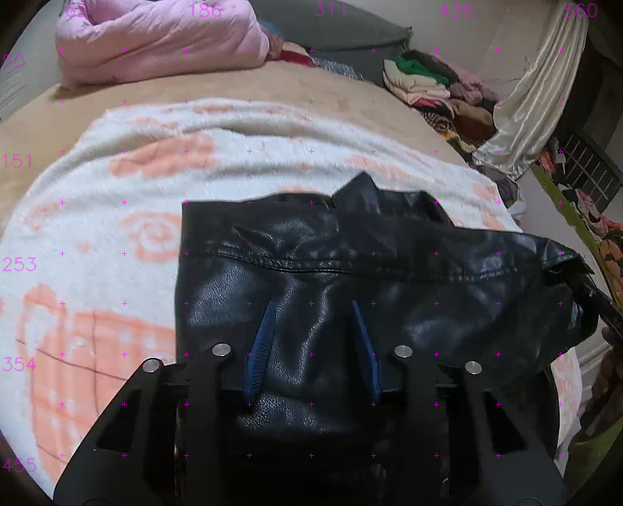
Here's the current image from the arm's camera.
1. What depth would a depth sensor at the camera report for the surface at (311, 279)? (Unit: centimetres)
Looks like 13.5 cm.
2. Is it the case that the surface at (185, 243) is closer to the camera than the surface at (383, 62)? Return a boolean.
True
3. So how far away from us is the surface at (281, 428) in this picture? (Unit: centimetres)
Somewhere near 7.8 cm.
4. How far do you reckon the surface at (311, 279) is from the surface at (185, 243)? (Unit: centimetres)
Best guess: 8.5 cm.
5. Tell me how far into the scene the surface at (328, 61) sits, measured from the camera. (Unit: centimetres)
It's 128.3 cm away.
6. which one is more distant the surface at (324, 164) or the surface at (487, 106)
Looks like the surface at (487, 106).
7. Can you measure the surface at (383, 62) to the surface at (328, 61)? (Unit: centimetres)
Estimated: 44.6 cm.
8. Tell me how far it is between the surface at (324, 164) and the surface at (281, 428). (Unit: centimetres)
I get 29.8 cm.
